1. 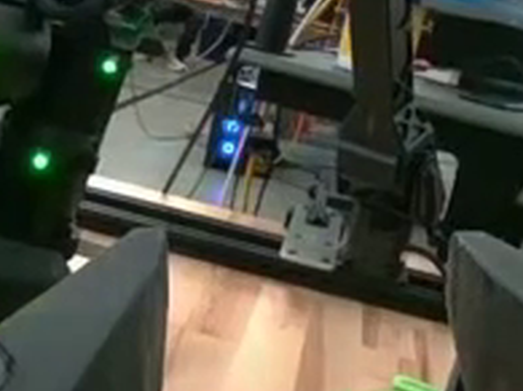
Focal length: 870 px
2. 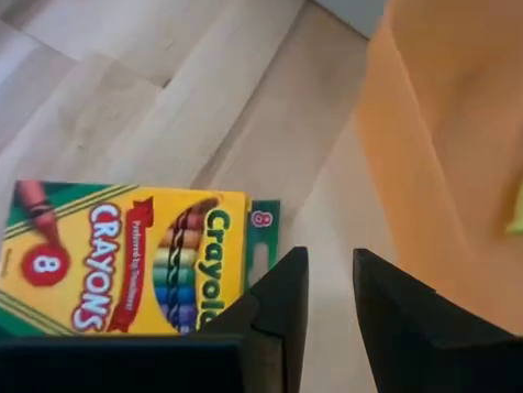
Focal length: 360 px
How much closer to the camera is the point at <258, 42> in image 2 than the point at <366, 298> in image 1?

592 mm

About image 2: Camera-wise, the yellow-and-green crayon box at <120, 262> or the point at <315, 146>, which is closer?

the yellow-and-green crayon box at <120, 262>

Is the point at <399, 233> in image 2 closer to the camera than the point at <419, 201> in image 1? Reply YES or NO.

YES

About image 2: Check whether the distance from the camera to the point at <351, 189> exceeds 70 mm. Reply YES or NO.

YES

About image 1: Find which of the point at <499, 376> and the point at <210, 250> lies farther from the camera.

the point at <210, 250>

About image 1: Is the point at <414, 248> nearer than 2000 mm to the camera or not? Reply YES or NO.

YES

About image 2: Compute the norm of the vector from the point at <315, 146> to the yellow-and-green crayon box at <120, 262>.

104 mm

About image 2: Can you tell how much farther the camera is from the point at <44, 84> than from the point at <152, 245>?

27 mm

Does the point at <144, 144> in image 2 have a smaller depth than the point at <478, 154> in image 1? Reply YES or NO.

YES

